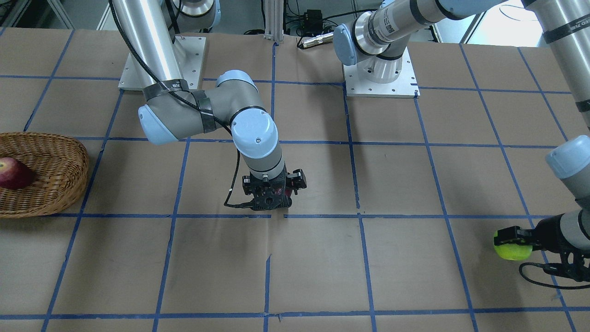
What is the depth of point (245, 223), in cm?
84.0
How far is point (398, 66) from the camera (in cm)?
108.8
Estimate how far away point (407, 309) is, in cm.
75.1
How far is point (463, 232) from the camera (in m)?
0.858
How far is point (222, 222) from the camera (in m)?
0.836
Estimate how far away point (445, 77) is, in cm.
115.0
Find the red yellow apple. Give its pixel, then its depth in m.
(14, 175), 0.799 m
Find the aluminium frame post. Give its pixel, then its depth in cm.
(273, 9), 108.9 cm
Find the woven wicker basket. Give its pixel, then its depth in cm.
(60, 163), 88.5 cm
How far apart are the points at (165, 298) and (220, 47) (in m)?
0.847
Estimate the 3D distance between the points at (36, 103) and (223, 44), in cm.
62.2
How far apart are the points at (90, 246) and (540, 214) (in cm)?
119.9
